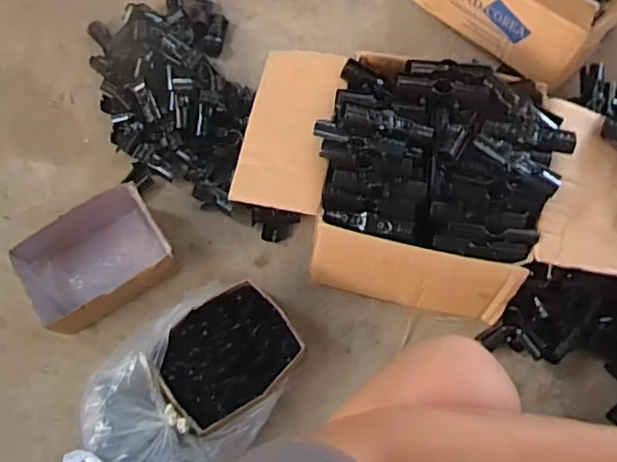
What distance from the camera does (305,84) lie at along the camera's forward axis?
85.5 cm

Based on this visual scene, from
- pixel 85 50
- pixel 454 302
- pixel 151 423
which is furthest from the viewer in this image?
pixel 85 50

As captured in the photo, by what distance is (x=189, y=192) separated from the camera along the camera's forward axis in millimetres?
958

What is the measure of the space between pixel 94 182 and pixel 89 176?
0.055ft

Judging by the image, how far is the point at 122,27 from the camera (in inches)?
39.78

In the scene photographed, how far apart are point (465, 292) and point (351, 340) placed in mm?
190

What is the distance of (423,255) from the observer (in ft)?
2.688

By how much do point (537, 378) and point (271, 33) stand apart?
76.8 cm

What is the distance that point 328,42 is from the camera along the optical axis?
108.9 cm

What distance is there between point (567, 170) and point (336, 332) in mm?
419

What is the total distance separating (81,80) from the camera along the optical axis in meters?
1.003

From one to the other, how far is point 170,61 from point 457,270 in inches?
23.70

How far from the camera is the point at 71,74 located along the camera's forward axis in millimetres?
1004

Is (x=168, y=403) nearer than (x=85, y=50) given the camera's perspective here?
Yes

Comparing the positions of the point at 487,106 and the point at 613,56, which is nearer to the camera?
the point at 487,106

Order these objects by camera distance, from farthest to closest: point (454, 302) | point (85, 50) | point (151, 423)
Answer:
point (85, 50) > point (454, 302) > point (151, 423)

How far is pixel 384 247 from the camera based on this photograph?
82.7cm

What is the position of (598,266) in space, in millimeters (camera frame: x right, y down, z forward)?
(415, 51, 810)

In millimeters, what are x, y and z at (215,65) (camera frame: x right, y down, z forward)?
(-172, -305, 1040)

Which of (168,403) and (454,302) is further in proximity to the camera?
(454,302)

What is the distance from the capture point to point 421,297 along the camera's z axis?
0.865 meters

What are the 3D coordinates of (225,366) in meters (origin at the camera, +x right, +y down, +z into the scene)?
(-0.120, 0.195, 0.811)

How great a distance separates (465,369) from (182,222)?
1.891 ft
